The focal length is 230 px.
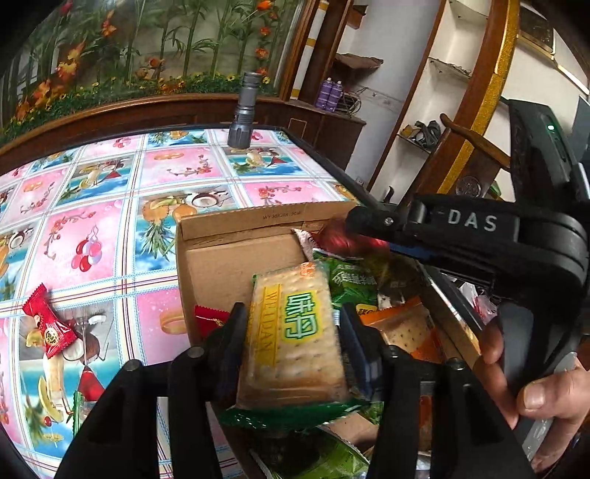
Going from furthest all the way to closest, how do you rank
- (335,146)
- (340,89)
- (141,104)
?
(335,146) → (340,89) → (141,104)

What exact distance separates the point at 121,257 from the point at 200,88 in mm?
1158

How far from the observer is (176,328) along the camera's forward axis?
0.478ft

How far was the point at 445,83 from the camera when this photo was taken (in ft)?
2.668

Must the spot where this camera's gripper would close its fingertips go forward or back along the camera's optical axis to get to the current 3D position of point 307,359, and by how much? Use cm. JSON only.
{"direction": "back", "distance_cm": 4.4}

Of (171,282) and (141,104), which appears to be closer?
(171,282)

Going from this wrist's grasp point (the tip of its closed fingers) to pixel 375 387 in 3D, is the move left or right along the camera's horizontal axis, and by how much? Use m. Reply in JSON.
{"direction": "right", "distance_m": 0.028}

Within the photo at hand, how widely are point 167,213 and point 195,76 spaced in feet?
3.671

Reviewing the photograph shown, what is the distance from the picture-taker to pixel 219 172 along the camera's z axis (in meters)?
0.316

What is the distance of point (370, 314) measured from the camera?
152mm

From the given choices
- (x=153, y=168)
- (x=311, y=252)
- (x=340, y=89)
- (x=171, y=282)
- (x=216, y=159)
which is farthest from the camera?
(x=340, y=89)

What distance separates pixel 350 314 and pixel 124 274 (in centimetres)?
18.7

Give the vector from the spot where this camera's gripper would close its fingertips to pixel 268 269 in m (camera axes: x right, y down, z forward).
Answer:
(-0.024, -0.015, 0.077)

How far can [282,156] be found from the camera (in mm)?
419

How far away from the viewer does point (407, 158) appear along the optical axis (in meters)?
1.169

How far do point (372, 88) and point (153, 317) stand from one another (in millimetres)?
1757

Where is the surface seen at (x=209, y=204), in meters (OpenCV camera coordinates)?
(-0.103, -0.054, 0.260)

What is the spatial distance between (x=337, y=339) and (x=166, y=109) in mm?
1218

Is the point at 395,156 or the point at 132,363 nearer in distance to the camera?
the point at 132,363

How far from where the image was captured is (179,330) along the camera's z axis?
14.5 centimetres

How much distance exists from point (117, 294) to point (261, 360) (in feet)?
0.475

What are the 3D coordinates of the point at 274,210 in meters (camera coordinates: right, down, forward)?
(-0.019, -0.037, 0.218)

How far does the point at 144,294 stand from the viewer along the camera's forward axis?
154 mm

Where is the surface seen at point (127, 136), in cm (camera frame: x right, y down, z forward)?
(-35.9, -24.0, 34.4)

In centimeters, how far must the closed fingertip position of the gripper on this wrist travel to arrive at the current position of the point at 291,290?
1.7

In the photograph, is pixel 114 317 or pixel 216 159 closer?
pixel 114 317

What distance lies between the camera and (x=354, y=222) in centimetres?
15.0
